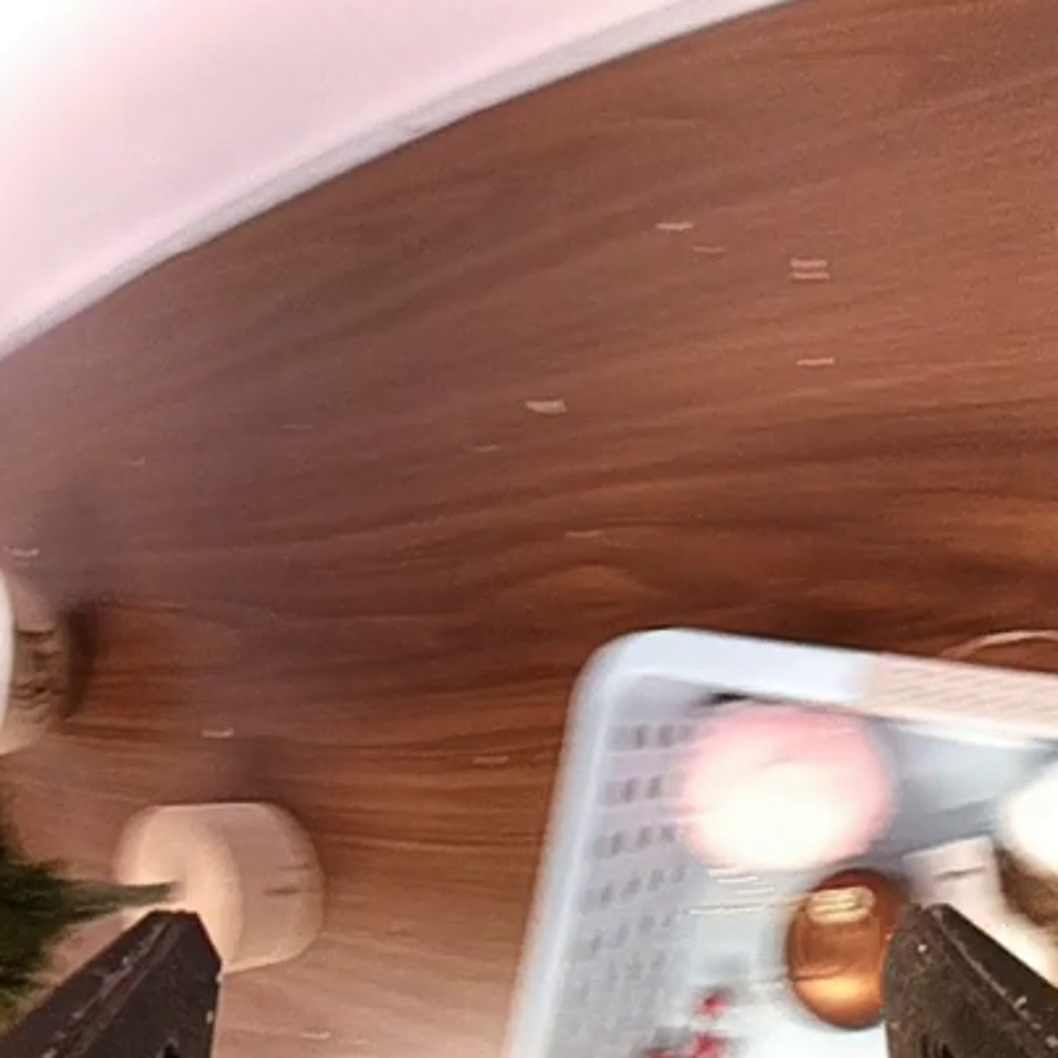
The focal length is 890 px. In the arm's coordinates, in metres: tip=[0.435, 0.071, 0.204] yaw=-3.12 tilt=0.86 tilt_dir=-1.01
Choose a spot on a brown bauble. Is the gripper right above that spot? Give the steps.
Brown bauble: at (846, 917)
Going straight down, the gripper lands at: (852, 833)
Gap right in the picture ~ 0.000 m
Gap up in the picture ~ -0.023 m
Picture right, in the arm's axes = (cos(yaw), sin(yaw)) = (cos(-3.12), sin(-3.12)) = (-1.000, -0.022)
Picture up, in the arm's axes = (-sin(yaw), cos(yaw)) = (0.022, -1.000)
Move = gap right * picture right + gap up * picture up = 0.000 * (-1.000, -0.022) + (-0.023) * (0.022, -1.000) = (-0.001, 0.023) m
New position = tip + move = (0.435, 0.071) + (-0.001, 0.023) = (0.434, 0.094) m
Length of the move = sqrt((-0.001)**2 + 0.023**2) = 0.023 m
Lined up (within 0.02 m)? 0.023 >= 0.02, so no
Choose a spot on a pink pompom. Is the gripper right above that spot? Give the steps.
Pink pompom: at (788, 791)
Going straight down, the gripper lands at: (852, 833)
Gap right in the picture ~ -0.015 m
Gap up in the picture ~ 0.014 m
Picture right, in the arm's axes = (cos(yaw), sin(yaw)) = (cos(-3.12), sin(-3.12)) = (-1.000, -0.022)
Picture up, in the arm's axes = (-sin(yaw), cos(yaw)) = (0.022, -1.000)
Move = gap right * picture right + gap up * picture up = -0.015 * (-1.000, -0.022) + 0.014 * (0.022, -1.000) = (0.015, -0.014) m
New position = tip + move = (0.435, 0.071) + (0.015, -0.014) = (0.450, 0.057) m
Length of the move = sqrt(0.015**2 + (-0.014)**2) = 0.021 m
Lined up (within 0.02 m)? 0.021 >= 0.02, so no
